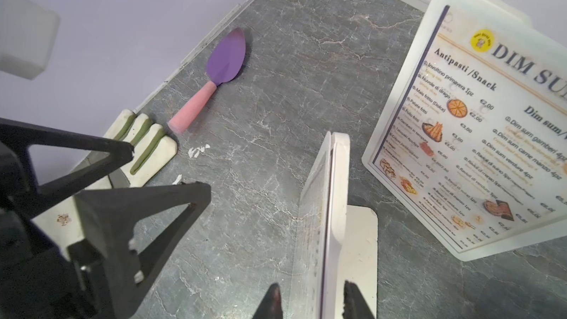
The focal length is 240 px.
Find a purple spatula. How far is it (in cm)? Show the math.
Pixel: (224, 64)
Edge pixels: (180, 133), (243, 33)
Size in pixels = sqrt((243 - 180)**2 + (133 - 33)**2) = 118 px
Actual size ~ 20.8 cm
Depth = focal length * actual size / size in pixels = 240 * 20.8 / 118 = 42.3 cm
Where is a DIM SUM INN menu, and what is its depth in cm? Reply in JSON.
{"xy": [508, 145], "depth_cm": 17.2}
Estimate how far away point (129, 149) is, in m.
0.20
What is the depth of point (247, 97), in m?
0.41
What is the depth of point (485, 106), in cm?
17.0
